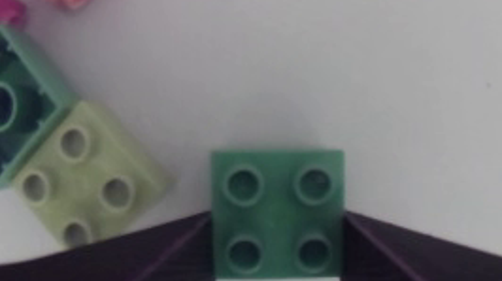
[request] the dark green four-stud brick at 278,212 broader than 2 inches
Return a boolean.
[reply] false
[request] Along the viewing direction, how far away is the lime brick at 89,178? A rough figure will do. Don't use digits.
[reply] four inches
